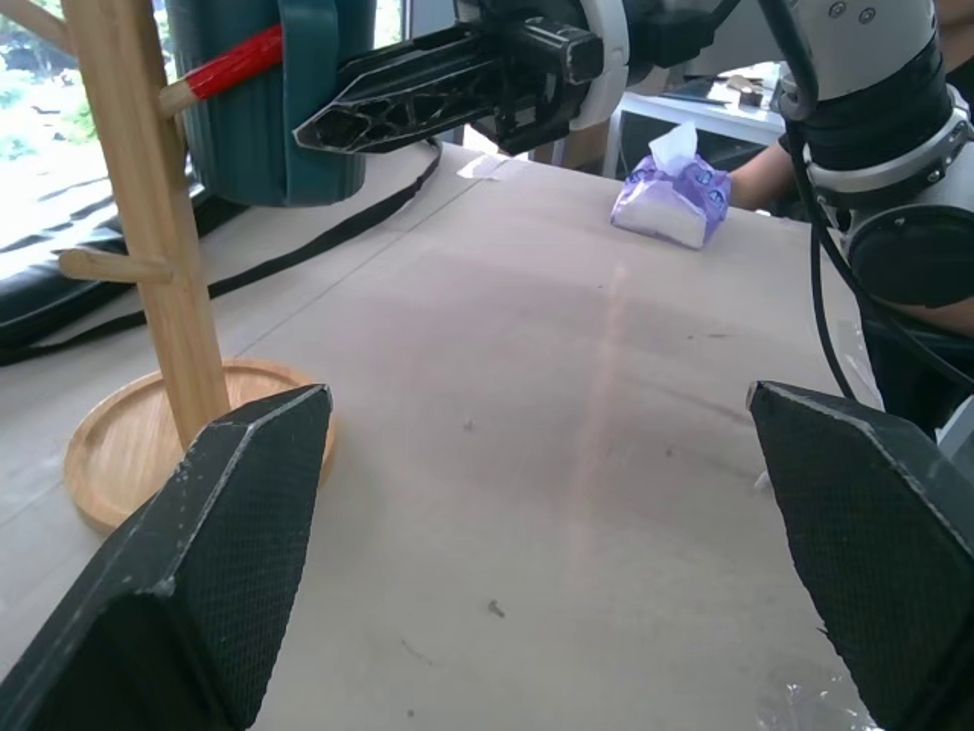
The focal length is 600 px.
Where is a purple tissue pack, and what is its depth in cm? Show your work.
Position in the image: (670, 197)
Endpoints: (637, 164), (720, 222)
Apparent size = √((720 − 637)² + (222 − 164)²) = 101 px
Physical size ≈ 9.9 cm
Distance = focal length × physical size ÷ apparent size = 600 × 9.9 ÷ 101 = 58.8 cm
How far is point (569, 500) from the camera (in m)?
0.296
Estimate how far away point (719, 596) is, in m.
0.258
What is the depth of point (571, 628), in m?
0.239
